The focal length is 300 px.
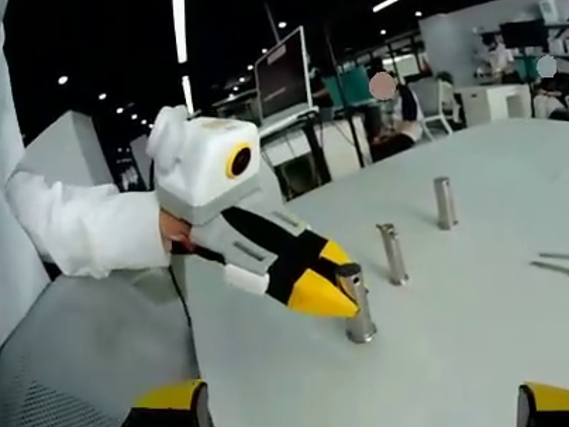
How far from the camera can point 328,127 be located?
7.123ft

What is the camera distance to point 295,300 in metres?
0.20

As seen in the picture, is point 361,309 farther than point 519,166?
No

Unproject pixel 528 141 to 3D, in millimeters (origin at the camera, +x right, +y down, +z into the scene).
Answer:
(583, -208, 545)

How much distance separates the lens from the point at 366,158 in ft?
7.67

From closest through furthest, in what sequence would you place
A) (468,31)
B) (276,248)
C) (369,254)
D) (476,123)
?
(276,248) < (369,254) < (476,123) < (468,31)

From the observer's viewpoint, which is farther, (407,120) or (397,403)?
(407,120)

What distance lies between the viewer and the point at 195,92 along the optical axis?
4.58 m

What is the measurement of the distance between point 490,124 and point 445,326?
37.14 inches

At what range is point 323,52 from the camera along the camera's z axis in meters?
1.88

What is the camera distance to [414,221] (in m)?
0.38

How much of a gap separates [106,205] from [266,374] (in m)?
0.20

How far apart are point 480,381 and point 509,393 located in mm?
23

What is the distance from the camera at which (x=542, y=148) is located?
1.562 feet

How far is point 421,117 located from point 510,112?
159.4 cm

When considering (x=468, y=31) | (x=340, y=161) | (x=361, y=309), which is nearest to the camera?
(x=361, y=309)

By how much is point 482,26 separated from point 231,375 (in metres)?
6.04

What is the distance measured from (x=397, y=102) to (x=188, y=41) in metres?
3.24

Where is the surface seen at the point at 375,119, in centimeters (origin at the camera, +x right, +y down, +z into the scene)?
(75.0, -84.0, 243.3)

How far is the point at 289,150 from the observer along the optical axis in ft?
6.05

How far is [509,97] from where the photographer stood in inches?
102.44

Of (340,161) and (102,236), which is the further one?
(340,161)

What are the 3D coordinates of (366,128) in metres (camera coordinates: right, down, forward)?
(0.664, -0.728, 2.395)
